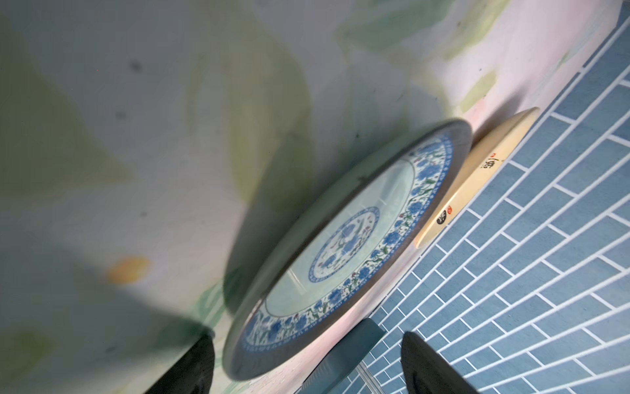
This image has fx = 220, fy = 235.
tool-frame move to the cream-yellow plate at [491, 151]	right 15.1 centimeters, then up 4.7 centimeters, then forward 12.1 centimeters
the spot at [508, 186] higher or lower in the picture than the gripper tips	higher
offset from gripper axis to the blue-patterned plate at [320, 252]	right 0.6 centimeters, then up 2.3 centimeters
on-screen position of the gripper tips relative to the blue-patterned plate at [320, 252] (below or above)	below
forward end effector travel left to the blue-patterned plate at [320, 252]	2.5 centimeters
